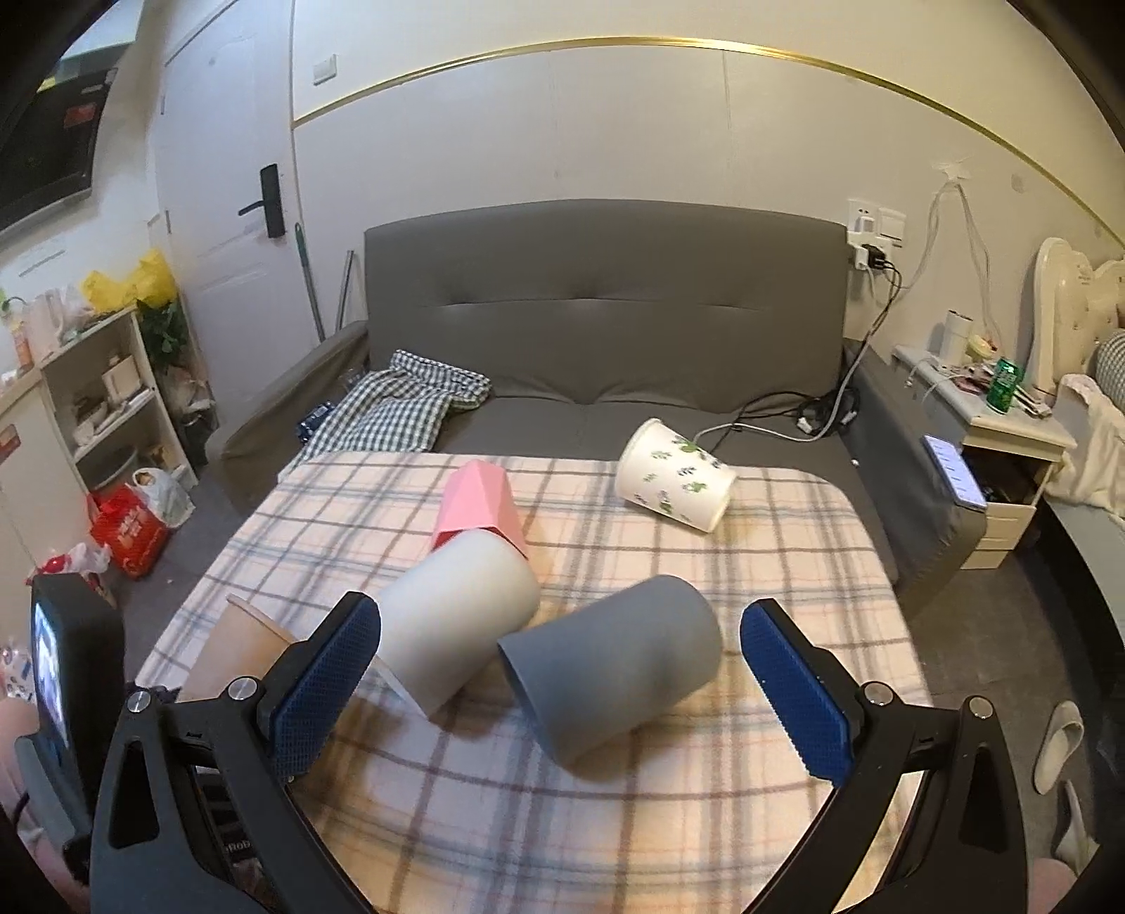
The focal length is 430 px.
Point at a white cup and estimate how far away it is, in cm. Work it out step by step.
Position in the image: (666, 474)
Endpoints: (624, 451), (728, 500)
Apparent span = √((728 - 624)² + (500 - 451)²) = 115 px
Real span ≈ 8.7 cm
Distance = focal length × real span / apparent span = 430 × 8.7 / 115 = 32.5 cm
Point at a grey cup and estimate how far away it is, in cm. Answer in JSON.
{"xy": [599, 671], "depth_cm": 17.4}
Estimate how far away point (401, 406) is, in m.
0.847
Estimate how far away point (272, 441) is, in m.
0.783
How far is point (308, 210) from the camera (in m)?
0.957
